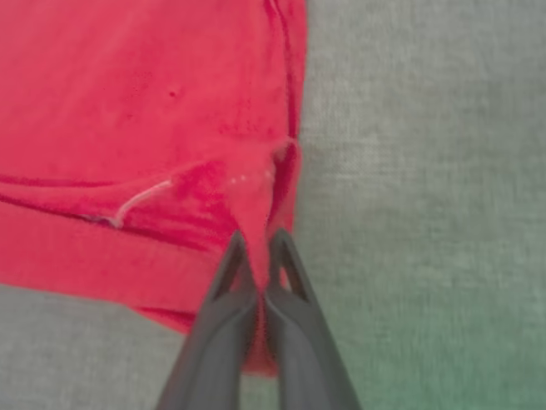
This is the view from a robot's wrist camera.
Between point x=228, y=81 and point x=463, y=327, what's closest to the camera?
Point x=463, y=327
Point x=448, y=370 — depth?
About 11.8 centimetres
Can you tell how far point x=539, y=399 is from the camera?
About 11.0 centimetres
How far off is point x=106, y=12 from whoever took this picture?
About 16.5 centimetres
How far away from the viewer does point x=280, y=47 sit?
About 13.9 centimetres
